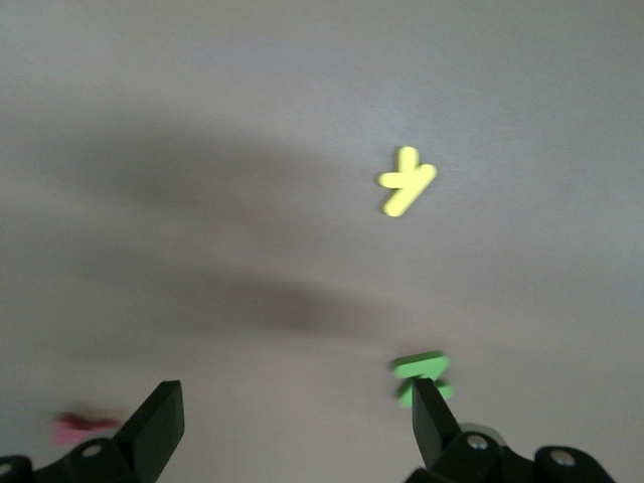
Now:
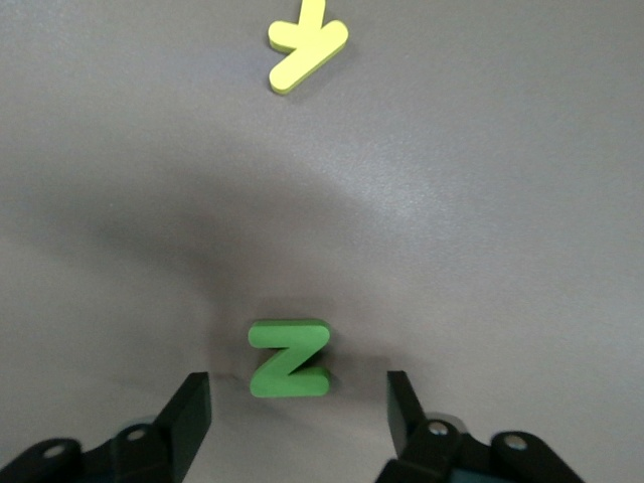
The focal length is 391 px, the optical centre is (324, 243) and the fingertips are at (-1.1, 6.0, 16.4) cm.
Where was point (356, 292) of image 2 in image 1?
[463, 329]
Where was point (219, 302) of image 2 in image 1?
[371, 349]
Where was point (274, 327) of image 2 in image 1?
[410, 361]
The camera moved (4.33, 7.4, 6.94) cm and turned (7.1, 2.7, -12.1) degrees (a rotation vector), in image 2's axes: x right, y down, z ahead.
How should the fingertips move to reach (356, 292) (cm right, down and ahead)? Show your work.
Same point in image 1: (463, 329)
Lens distortion: small
Without the rotation = (463, 329) rotated by (-7.1, -2.7, 12.1) degrees = (421, 406)
Shift in y = 406 - 292 = 114 px
Pixels from centre = 406 - 243 = 163 px
Depth = (focal length · move down - pixels from centre · move ahead) / shift = (391 · 7.4 - 163 · 6.94) / 114 = (2893.4 - 1131.22) / 114 = 1762.18 / 114 = 15.5 cm
Right of the camera = (x - centre x) · depth / focal length = (356 - 324) · 15.5 / 391 = 1.3 cm
Down from the camera = (y - centre y) · depth / focal length = (292 - 243) · 15.5 / 391 = 1.9 cm
Offset = (right, down, depth) - fingertips = (1.3, 1.9, 15.5) - (-1.1, 6.0, 16.4) = (2.4, -4.1, -0.9) cm
Between the fingers? no
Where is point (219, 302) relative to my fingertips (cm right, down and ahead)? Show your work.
Same point in image 1: (371, 349)
Lens distortion: small
Without the rotation = (371, 349) rotated by (-7.1, -2.7, 12.1) degrees = (325, 408)
Shift in x = 325 - 219 = 106 px
Pixels from centre = 325 - 324 = 1 px
Depth = (focal length · move right - pixels from centre · move ahead) / shift = (391 · 4.33 - 1 · 6.94) / 106 = (1693.03 - 6.94) / 106 = 1686.09 / 106 = 15.9 cm
Right of the camera = (x - centre x) · depth / focal length = (219 - 324) · 15.9 / 391 = -4.3 cm
Down from the camera = (y - centre y) · depth / focal length = (302 - 243) · 15.9 / 391 = 2.4 cm
Offset = (right, down, depth) - fingertips = (-4.3, 2.4, 15.9) - (-1.1, 6.0, 16.4) = (-3.2, -3.6, -0.5) cm
Between the fingers? no
